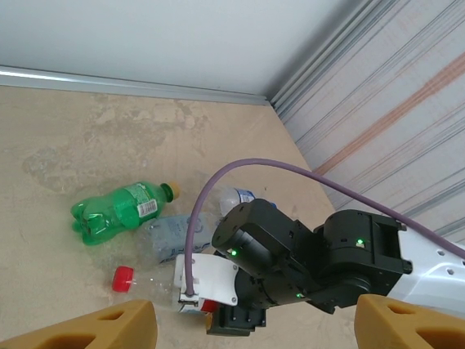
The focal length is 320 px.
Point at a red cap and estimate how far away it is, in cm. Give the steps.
Pixel: (122, 279)
Opposite edges: (120, 292), (125, 266)
Span in pixels = sqrt((125 - 120)^2 + (292 - 266)^2) = 26 px
Actual span: about 3.1 cm
Distance = focal length * actual span / span in pixels = 320 * 3.1 / 26 = 38.2 cm
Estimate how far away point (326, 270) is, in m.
0.280
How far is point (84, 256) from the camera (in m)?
0.415
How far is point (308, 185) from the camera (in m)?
0.836
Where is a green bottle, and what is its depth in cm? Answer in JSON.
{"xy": [114, 214], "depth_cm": 41.3}
